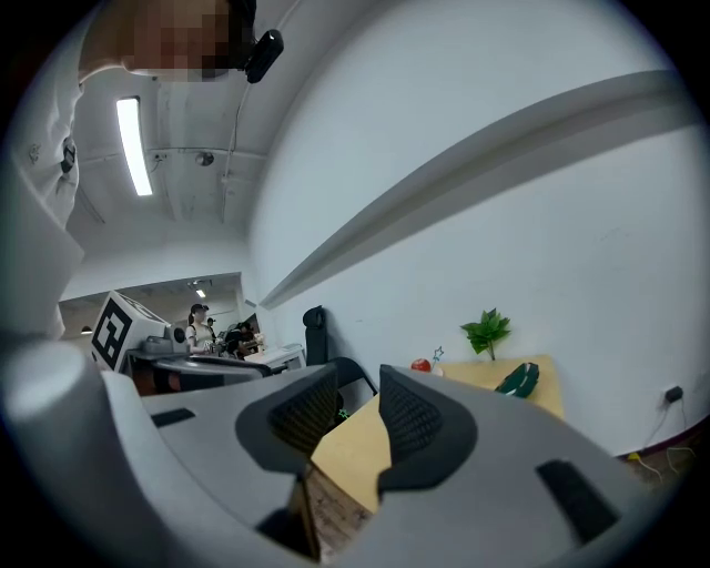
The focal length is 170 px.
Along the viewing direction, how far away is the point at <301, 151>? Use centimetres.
Around 106.6 cm.
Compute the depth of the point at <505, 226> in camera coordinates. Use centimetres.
Around 45.4 cm.
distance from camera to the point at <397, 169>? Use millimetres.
Around 548 mm.
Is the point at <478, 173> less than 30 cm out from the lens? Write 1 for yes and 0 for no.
0
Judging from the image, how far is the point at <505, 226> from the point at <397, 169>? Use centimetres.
Around 44.0 cm.
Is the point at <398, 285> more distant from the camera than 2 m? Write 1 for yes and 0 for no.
0
